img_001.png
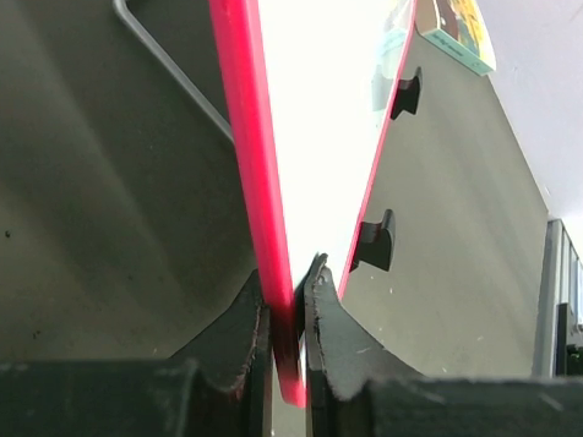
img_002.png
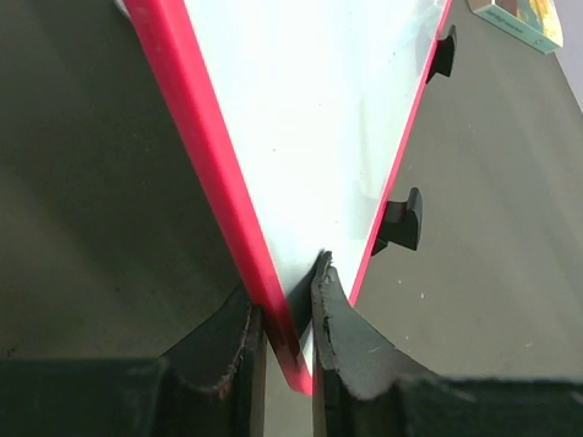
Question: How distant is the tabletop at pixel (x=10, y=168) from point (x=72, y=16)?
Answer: 63 mm

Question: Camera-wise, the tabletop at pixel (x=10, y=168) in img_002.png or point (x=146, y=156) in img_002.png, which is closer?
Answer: the tabletop at pixel (x=10, y=168) in img_002.png

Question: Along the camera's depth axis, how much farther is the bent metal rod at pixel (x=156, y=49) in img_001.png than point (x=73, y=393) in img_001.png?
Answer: 164 mm

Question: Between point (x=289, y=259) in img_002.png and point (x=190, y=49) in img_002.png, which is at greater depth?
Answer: point (x=289, y=259) in img_002.png

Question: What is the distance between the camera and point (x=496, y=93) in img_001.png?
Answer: 698 mm

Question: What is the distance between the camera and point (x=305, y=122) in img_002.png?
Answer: 128 mm

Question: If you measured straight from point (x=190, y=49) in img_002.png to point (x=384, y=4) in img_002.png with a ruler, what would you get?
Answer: 142 mm

